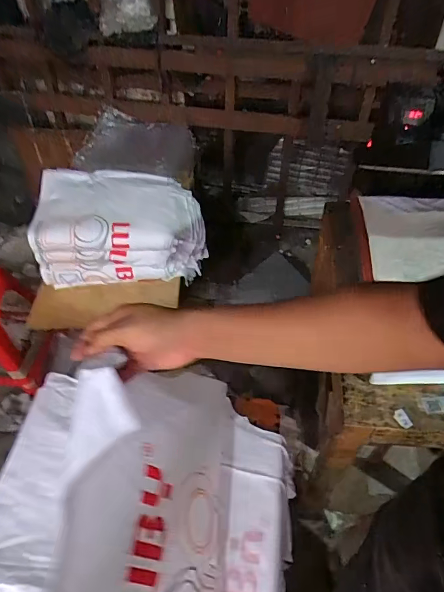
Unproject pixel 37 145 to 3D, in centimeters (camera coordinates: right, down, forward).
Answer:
(-87.0, -70.9, 192.2)

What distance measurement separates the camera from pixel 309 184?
73.22 inches

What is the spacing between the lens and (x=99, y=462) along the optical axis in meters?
0.42

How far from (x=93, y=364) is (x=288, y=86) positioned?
54.59 inches

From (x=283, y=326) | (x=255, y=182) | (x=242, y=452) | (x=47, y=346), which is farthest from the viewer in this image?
(x=255, y=182)

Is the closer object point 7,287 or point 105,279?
point 105,279

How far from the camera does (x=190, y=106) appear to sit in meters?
1.70

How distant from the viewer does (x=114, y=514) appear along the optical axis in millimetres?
432

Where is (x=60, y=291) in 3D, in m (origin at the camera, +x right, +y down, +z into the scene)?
(-0.461, -0.013, 1.158)

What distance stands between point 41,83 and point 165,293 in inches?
47.70

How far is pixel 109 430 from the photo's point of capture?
42.9cm

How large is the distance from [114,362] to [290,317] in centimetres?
20.7

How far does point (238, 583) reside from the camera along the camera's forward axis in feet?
1.88

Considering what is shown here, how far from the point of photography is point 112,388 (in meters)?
0.44

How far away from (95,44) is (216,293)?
3.481 feet

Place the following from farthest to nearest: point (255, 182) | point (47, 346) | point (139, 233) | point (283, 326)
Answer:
1. point (255, 182)
2. point (47, 346)
3. point (139, 233)
4. point (283, 326)

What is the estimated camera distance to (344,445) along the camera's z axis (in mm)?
750

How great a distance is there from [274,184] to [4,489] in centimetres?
157.3

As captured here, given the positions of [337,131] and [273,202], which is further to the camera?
[273,202]

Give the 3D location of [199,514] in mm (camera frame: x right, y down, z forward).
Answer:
(-30, 286, 534)

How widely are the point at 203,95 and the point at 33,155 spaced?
89.1 centimetres

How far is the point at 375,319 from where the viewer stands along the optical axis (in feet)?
1.40
